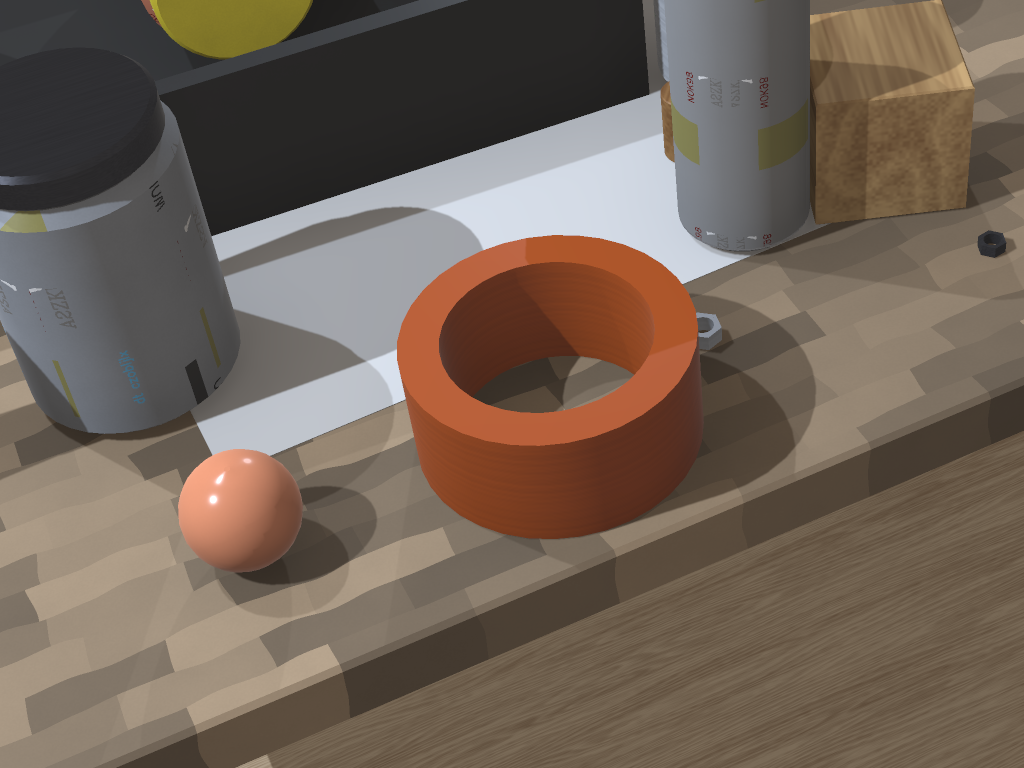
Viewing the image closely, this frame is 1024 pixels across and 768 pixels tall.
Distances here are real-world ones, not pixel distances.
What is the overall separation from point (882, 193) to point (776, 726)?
66.5 centimetres

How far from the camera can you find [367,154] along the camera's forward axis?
0.783 m

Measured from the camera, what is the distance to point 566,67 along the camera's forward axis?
791mm

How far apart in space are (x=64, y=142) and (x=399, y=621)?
19.8cm

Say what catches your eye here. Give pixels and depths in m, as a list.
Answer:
- ball (240, 510): 0.620 m

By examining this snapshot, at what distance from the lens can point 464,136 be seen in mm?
795

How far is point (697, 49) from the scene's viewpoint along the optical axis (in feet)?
2.198

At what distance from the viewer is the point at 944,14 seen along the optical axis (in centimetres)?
73.2

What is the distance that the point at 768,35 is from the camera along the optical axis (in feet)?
2.168

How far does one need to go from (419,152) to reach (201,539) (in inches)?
9.27

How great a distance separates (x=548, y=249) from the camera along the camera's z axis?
67.8 centimetres

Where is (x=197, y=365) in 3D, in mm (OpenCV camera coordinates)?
(-118, -7, 692)

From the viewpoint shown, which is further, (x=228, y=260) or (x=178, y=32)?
(x=178, y=32)

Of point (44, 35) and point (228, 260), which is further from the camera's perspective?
point (44, 35)

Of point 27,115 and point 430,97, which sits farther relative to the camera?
point 430,97

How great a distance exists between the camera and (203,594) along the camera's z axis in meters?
0.644

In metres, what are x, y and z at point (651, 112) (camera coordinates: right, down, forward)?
(0.061, -0.119, 0.808)

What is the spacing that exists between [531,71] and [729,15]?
0.149m
